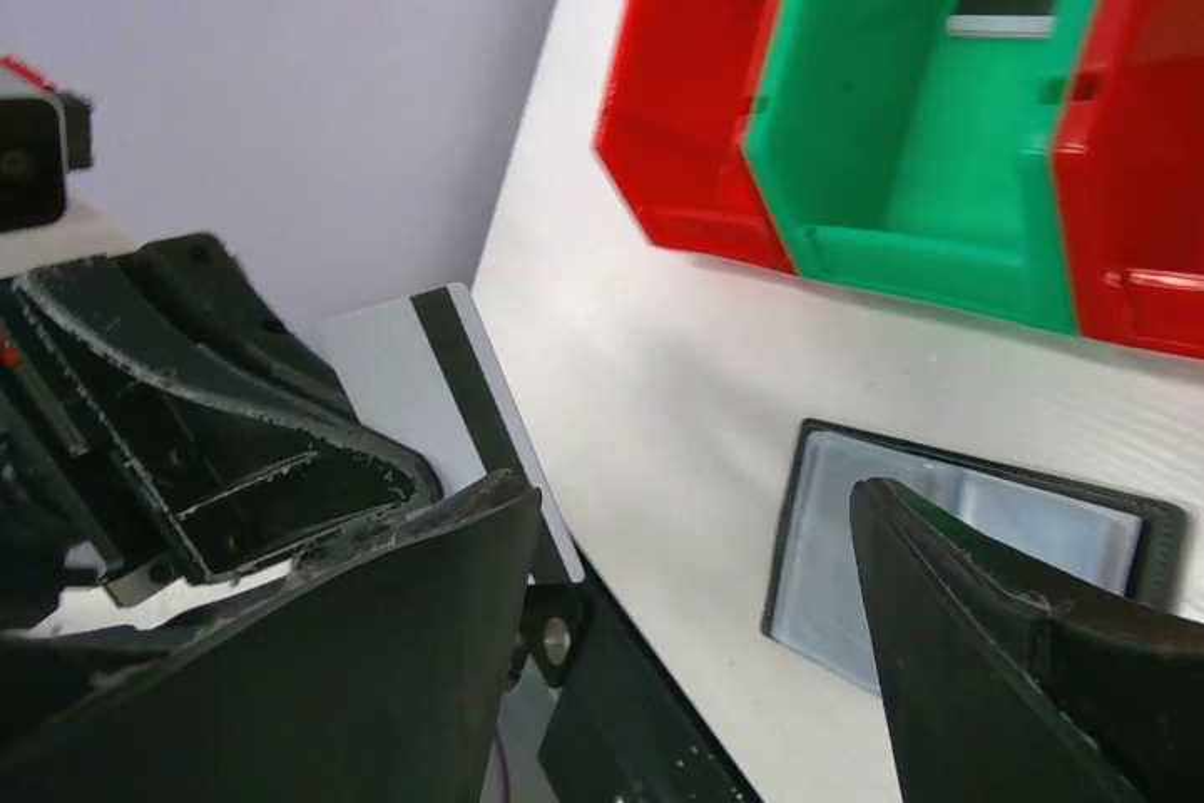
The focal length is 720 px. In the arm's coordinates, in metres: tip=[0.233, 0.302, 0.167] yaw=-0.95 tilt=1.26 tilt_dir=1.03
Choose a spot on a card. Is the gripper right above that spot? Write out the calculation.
Card: at (438, 377)
Going straight down, the gripper lands at: (1038, 508)
Error right in the picture ≈ -0.066 m
Error up in the picture ≈ 0.030 m
Picture right, in the arm's axes = (cos(yaw), sin(yaw)) = (cos(-0.95), sin(-0.95)) = (0.582, -0.813)
Picture up, in the arm's axes = (-sin(yaw), cos(yaw)) = (0.813, 0.582)
Move = error right · picture right + error up · picture up = -0.066 · (0.582, -0.813) + 0.030 · (0.813, 0.582) = (-0.014, 0.071) m
Target = tip + move = (0.233, 0.302) + (-0.014, 0.071) = (0.219, 0.373) m
Length of the move = √((-0.014)² + 0.071²) = 0.072 m
Lined up (within 0.02 m)? 0.072 ≥ 0.02, so no
